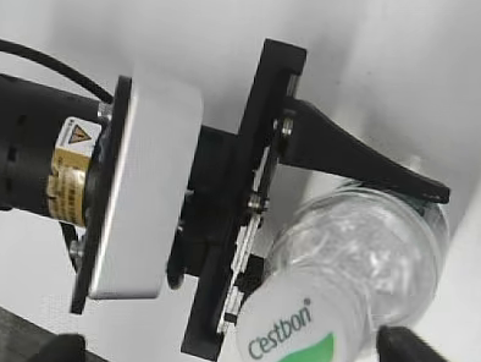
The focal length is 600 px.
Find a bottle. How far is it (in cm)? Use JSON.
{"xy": [354, 265], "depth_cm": 19.3}
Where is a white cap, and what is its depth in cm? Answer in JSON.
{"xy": [300, 324], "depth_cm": 15.4}
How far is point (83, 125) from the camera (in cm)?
24.9
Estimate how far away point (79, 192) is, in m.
0.25
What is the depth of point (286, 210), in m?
0.33
